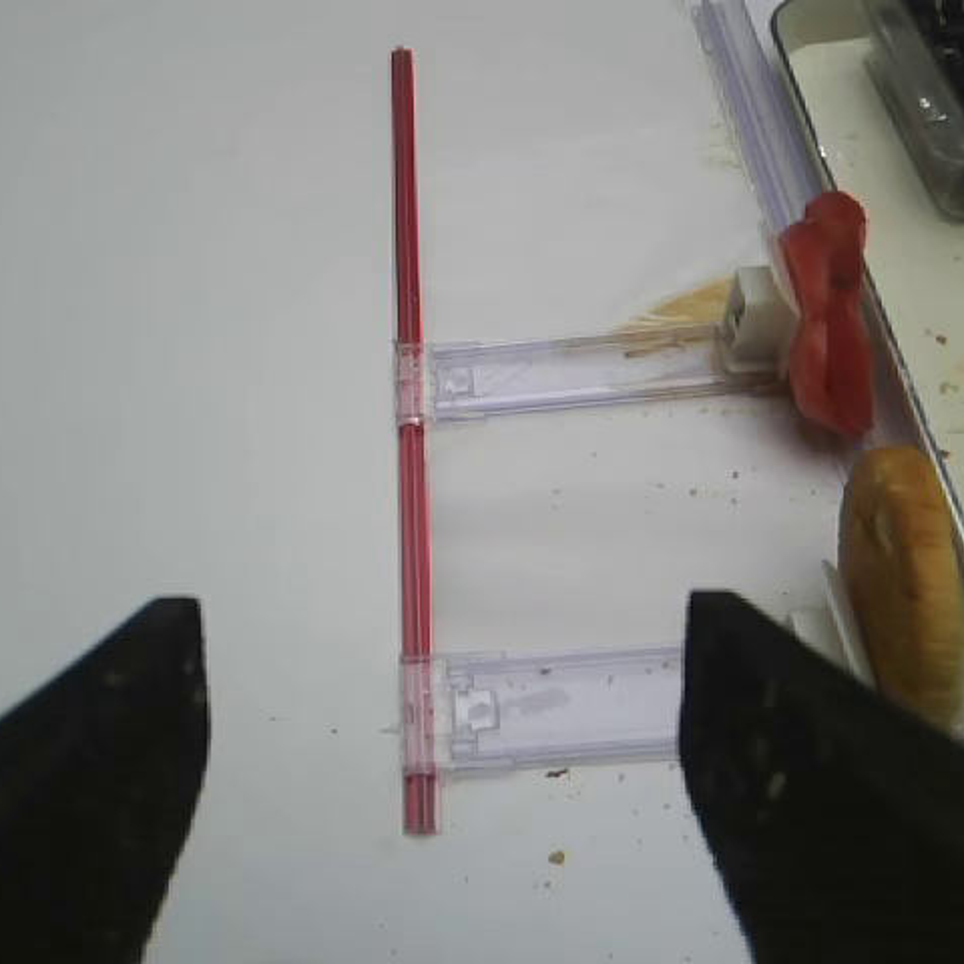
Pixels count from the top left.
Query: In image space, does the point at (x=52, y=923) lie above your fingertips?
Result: no
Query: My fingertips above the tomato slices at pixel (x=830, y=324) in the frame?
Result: no
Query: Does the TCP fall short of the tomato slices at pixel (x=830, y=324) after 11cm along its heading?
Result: yes
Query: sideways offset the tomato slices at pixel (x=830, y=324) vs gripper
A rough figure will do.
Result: right: 14cm
